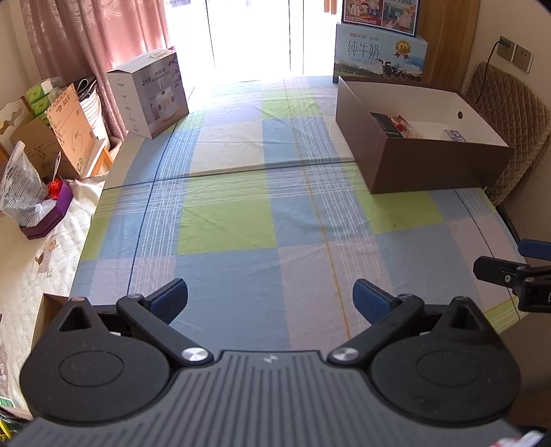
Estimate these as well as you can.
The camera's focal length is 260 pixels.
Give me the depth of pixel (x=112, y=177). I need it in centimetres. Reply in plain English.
About 48.1 centimeters from the camera.
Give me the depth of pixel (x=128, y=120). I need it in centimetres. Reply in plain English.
About 54.9 centimeters from the camera.
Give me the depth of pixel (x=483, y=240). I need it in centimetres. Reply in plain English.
About 34.0 centimeters from the camera.
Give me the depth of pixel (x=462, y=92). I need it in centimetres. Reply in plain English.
About 79.8 centimeters from the camera.
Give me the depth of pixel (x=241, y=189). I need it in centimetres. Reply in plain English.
About 44.0 centimeters from the camera.
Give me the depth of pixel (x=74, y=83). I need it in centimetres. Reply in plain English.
About 107.1 centimeters from the camera.
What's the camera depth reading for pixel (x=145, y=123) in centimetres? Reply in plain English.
Looks like 51.9 centimeters.
